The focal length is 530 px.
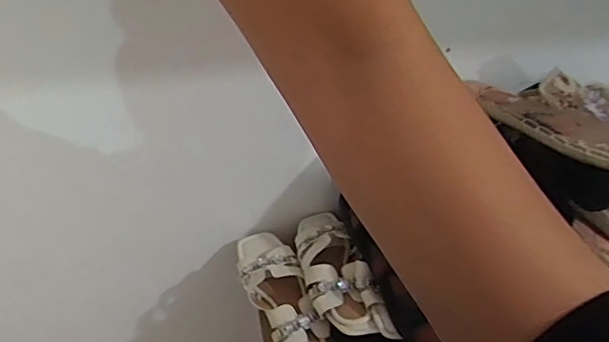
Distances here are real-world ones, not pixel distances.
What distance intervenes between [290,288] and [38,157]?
42.8 centimetres

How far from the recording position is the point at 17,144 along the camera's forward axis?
0.726 m

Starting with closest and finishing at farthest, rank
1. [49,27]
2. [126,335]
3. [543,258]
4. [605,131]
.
[543,258] → [49,27] → [605,131] → [126,335]

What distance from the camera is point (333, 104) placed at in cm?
22.6

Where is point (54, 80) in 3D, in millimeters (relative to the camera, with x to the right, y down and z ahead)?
(-337, -122, 681)

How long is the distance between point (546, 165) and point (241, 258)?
1.578 feet

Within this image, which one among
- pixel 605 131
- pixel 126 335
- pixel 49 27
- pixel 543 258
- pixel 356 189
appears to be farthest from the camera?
pixel 126 335

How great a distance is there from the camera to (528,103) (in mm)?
760

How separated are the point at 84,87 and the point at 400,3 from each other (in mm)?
594

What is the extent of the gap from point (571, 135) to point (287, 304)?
0.447 meters

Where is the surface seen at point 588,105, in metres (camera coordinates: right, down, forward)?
(0.349, -0.082, 0.692)

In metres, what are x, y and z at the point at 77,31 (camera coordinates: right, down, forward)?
(-0.290, -0.179, 0.646)

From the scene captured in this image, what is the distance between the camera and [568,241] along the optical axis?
22.2 centimetres

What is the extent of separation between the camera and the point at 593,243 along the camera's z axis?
75.3cm

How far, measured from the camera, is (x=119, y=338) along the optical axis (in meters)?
1.063

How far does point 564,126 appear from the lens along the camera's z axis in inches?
28.22

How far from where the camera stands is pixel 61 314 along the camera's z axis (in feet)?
3.325

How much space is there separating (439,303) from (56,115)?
2.105ft

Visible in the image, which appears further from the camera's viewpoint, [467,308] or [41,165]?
[41,165]

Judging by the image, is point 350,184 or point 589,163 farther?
point 589,163

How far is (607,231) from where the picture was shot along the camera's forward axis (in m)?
0.743

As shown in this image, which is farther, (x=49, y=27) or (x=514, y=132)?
(x=514, y=132)

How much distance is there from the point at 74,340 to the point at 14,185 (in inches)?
17.52
